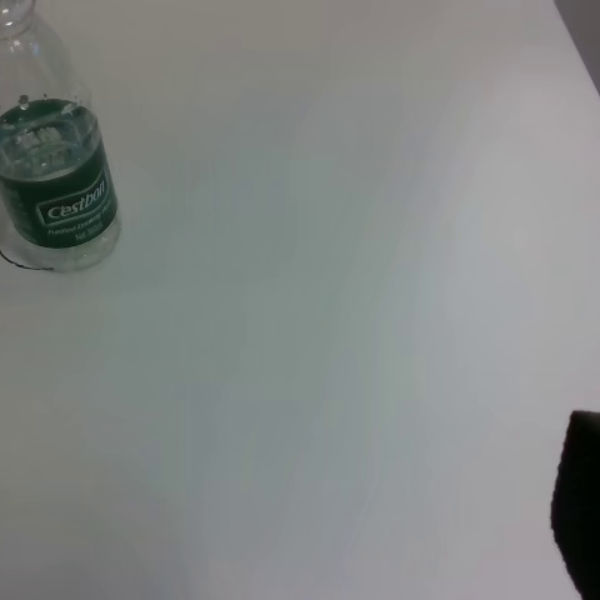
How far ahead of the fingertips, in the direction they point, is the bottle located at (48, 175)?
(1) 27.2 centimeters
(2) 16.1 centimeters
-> 1
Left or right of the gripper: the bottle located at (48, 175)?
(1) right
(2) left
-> 2
